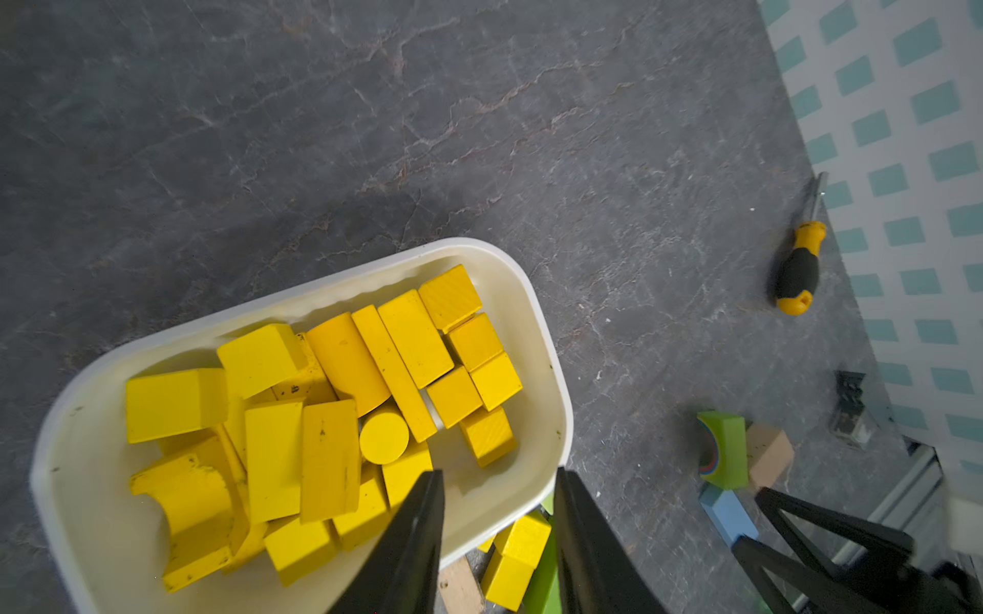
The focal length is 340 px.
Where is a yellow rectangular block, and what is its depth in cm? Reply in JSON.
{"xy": [404, 316], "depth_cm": 22.7}
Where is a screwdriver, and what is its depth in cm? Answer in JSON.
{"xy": [796, 282], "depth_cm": 36.2}
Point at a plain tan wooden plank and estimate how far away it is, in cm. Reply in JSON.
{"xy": [452, 587], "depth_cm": 24.0}
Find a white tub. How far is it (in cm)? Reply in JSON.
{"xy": [104, 527], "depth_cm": 15.9}
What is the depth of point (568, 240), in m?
0.305
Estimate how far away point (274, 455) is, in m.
0.197
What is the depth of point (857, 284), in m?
0.455
